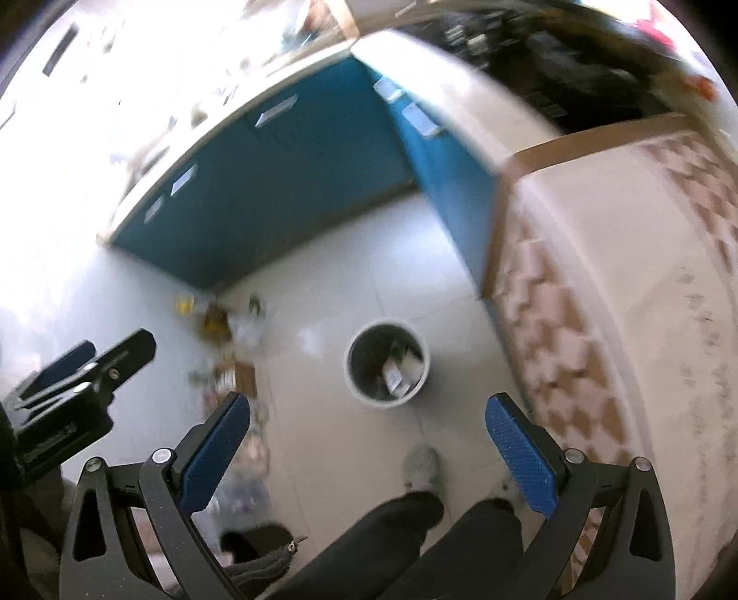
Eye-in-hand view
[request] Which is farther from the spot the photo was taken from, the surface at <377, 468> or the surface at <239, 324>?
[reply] the surface at <239, 324>
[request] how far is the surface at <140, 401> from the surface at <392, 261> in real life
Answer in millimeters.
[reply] about 1108 millimetres
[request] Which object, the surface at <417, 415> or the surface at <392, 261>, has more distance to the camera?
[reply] the surface at <392, 261>
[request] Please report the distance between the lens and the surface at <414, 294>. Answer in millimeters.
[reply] about 1033 millimetres
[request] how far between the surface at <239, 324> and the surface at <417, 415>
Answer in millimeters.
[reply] about 787 millimetres
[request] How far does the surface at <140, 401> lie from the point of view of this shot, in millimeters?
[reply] about 761 millimetres
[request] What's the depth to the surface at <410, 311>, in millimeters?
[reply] about 1019 millimetres
